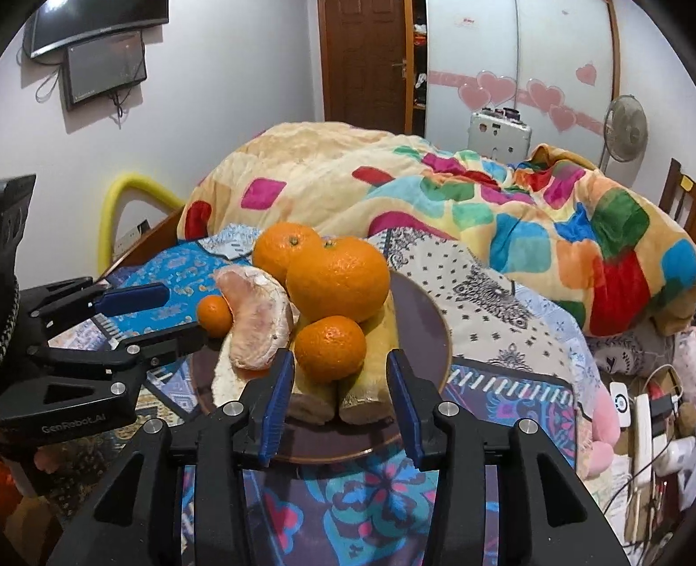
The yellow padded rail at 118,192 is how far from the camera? around 84.1 centimetres
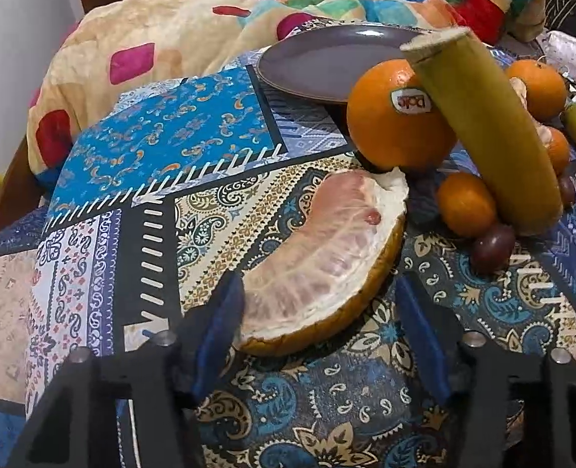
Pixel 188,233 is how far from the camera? around 17.1 centimetres
